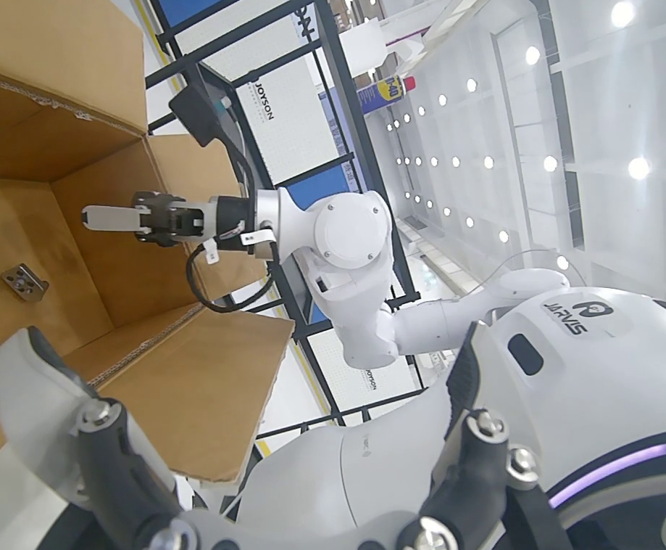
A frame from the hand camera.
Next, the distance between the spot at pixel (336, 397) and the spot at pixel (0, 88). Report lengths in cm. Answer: 380.9 cm
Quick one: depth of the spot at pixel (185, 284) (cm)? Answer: The camera is 46.6 cm from the spot at pixel (185, 284).
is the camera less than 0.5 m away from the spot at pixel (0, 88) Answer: Yes
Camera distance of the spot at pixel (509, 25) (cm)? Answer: About 471.8 cm from the camera.
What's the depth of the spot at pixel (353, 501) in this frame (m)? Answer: Close to 0.403 m.
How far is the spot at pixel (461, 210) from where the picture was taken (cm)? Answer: Around 665.0 cm.
